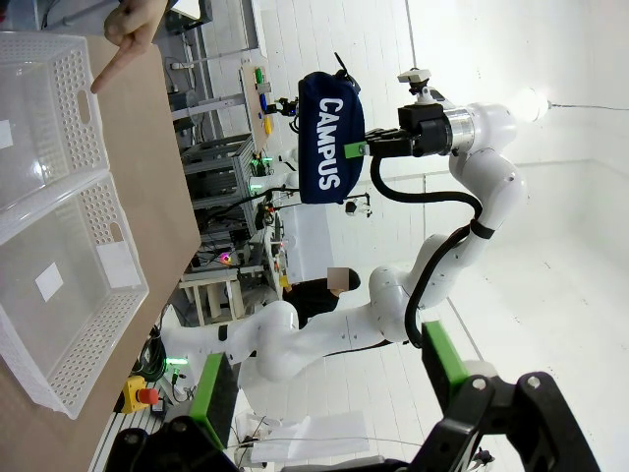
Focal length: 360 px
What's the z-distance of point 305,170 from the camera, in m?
From where the picture was taken, point 305,170 is about 0.55 m away.
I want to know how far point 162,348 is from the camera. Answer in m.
From the viewpoint of this photo, point 162,348 is 0.87 m away.
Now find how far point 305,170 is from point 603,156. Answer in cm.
Going straight from point 603,156 to point 305,170 covers 500 cm.
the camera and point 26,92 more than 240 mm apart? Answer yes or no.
Yes.
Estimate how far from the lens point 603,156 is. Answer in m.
From the lens, point 603,156 is about 3.55 m away.
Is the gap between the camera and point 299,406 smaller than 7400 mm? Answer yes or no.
Yes.
